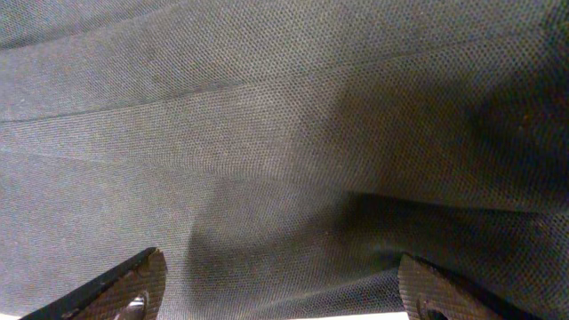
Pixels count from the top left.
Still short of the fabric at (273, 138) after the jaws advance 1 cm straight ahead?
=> yep
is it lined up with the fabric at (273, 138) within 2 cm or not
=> nope
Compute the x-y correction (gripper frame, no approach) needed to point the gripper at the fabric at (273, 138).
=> 0.3 cm to the left, 3.7 cm up
